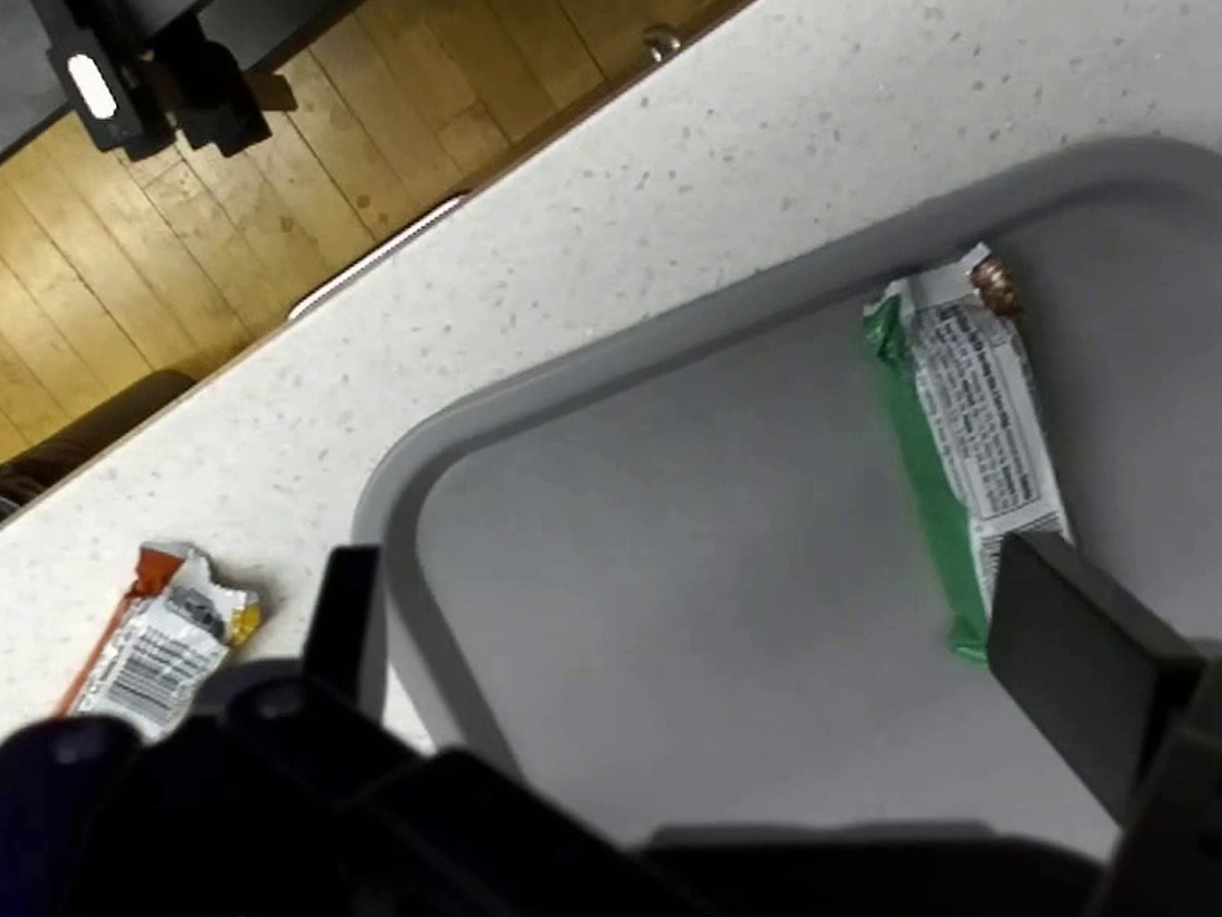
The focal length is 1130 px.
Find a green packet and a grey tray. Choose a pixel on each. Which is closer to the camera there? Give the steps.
Green packet: at (959, 396), depth ~ 33.8 cm
Grey tray: at (662, 595), depth ~ 38.8 cm
Compare the depths: 33.8 < 38.8
Closer to the camera: green packet
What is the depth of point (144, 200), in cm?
121.4
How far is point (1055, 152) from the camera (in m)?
0.327
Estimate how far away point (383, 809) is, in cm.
9.1
